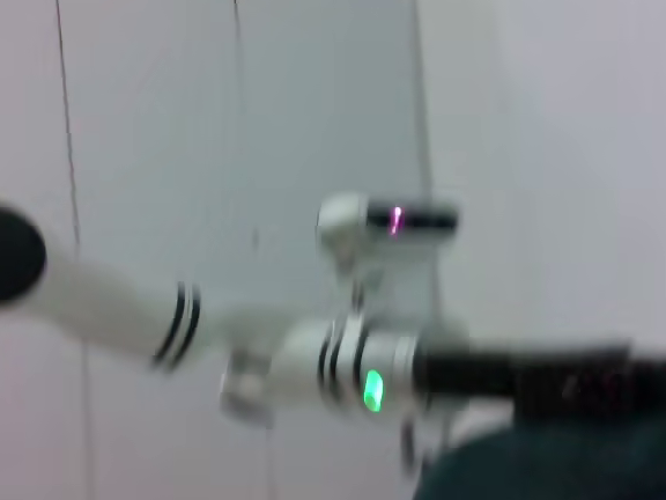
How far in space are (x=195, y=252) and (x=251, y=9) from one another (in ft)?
1.320

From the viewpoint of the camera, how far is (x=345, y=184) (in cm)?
116.2

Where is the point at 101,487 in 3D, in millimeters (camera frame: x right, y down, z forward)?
(-408, 419, 1245)

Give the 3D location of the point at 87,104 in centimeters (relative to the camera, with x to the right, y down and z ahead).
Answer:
(-39.0, -23.0, 111.5)

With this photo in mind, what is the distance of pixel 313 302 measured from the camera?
1.181 meters

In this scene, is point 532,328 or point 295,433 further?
point 295,433

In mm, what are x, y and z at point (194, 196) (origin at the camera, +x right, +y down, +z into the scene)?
(-226, -88, 1145)

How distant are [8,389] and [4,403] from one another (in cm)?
2.6

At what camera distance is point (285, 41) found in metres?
1.134

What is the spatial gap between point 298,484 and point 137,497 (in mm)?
287

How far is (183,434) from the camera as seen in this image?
1.245m

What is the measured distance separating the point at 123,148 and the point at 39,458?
1.847ft

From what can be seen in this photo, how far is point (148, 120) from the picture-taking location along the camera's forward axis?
1.127m

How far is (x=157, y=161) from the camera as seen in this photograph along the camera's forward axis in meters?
1.135

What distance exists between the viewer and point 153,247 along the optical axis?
114.9cm

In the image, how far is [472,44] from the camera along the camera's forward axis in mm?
991

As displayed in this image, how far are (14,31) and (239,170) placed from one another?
1.324ft

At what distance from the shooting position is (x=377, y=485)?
1280mm

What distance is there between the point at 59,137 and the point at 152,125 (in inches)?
5.70
